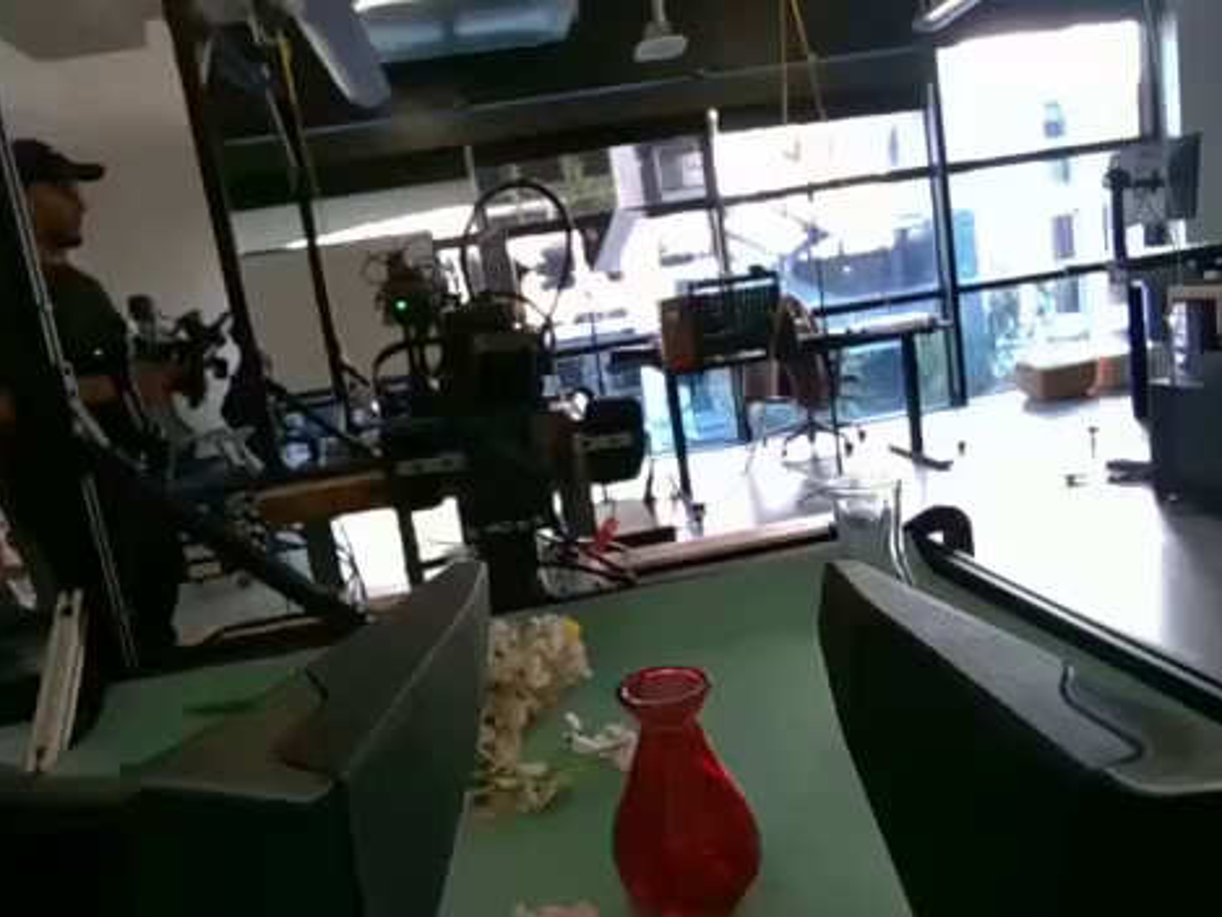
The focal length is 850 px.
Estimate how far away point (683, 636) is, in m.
0.709
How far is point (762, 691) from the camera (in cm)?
59.0
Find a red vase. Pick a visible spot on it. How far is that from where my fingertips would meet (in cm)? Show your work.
Where the fingertips would meet: at (678, 607), depth ≈ 10.9 cm
Red vase: at (683, 834), depth ≈ 37.1 cm
Forward = object depth - fingertip depth = 37.1 - 10.9 = 26.2 cm
Right of the fingertips ≈ 2.8 cm
Down from the fingertips ≈ 14.5 cm
Straight-line distance = sqrt(forward^2 + right^2 + down^2) = sqrt(26.2^2 + 2.8^2 + 14.5^2) = 30.1 cm
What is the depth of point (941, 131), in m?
4.559
